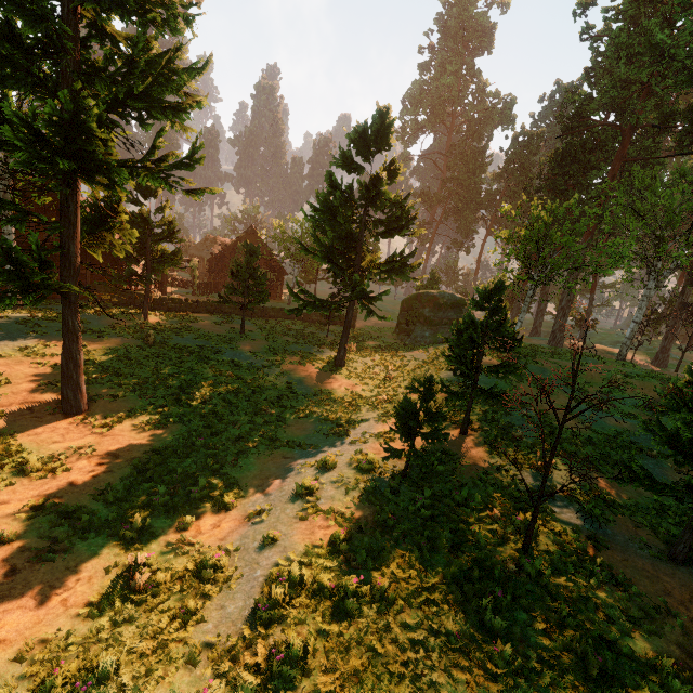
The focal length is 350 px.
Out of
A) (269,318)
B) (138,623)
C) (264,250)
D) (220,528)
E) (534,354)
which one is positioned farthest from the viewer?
(264,250)

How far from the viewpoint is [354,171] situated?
1852 cm

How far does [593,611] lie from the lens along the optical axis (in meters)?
6.83

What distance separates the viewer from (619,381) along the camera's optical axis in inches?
835

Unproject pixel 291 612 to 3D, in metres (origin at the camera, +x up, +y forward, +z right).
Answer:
(-4.84, 6.31, -1.00)

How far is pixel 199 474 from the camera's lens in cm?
1115

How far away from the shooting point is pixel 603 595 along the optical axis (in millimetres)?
7172

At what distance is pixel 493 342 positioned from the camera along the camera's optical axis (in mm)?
13008

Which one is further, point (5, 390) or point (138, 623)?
point (5, 390)

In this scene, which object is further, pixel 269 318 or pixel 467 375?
pixel 269 318

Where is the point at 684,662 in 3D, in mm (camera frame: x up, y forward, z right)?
(-5569, 6113, 5970)

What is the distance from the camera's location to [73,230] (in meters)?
11.1

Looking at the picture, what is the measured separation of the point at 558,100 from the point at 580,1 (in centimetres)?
4304

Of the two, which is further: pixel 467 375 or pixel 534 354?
pixel 534 354

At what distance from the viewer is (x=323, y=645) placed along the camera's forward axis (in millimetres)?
5746

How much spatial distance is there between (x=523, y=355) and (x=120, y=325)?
26.1 meters

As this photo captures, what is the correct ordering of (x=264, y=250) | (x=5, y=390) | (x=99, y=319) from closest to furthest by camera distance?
(x=5, y=390) → (x=99, y=319) → (x=264, y=250)

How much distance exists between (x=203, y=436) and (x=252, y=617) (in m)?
8.18

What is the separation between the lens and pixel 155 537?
852 cm

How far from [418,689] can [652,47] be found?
114 ft

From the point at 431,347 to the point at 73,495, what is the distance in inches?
865

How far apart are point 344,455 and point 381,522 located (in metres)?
3.69

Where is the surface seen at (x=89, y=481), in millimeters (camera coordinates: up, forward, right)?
(-3857, 9914, -7358)
